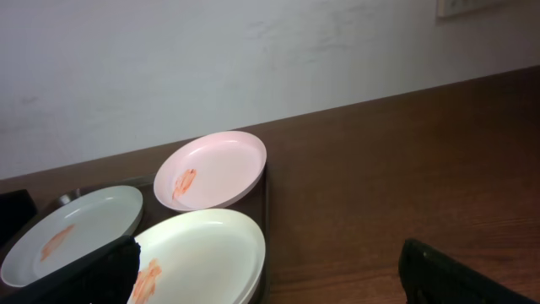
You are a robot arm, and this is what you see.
What distance is point <29, 274> from the camera at?
=> About 14.1 inches
Can you tell how far point <40, 220> is from the camera?
=> About 16.9 inches
How far back from point <298, 233> is point <21, 179> along the optical axis?
=> About 13.5 inches
